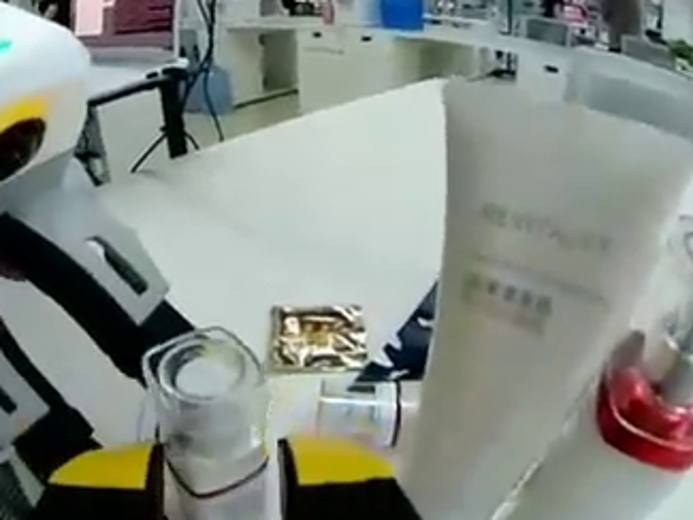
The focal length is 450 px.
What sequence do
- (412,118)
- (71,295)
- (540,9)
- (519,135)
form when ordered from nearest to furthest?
(519,135) < (71,295) < (412,118) < (540,9)

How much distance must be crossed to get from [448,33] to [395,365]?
284.0 centimetres

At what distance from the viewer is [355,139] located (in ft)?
2.103

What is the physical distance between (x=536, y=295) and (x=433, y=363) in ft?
0.125

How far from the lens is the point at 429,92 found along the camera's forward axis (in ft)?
3.117

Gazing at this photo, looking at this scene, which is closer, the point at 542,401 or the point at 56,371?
the point at 542,401

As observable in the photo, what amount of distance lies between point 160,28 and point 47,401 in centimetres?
54.2

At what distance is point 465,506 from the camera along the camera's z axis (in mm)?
135

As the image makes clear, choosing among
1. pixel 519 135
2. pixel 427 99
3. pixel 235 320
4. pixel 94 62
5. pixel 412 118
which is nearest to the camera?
pixel 519 135

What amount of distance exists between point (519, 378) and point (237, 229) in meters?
0.343

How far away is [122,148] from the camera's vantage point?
1851mm

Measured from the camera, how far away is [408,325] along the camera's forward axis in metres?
0.303

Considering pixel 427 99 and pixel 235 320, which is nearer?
pixel 235 320

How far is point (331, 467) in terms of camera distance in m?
0.094

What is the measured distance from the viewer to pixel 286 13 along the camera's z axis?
352.2 centimetres

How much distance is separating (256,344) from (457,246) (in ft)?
0.667

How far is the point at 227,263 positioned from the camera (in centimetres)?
36.2

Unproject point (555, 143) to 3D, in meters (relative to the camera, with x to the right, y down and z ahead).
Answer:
(0.045, -0.023, 0.086)

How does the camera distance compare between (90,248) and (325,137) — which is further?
(325,137)

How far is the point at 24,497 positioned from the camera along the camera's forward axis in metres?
0.165

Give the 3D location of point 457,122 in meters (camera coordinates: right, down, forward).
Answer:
(0.026, -0.030, 0.097)

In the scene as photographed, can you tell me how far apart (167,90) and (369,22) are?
243.4 centimetres

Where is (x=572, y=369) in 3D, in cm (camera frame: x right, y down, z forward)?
(5.7, 2.6, 9.9)
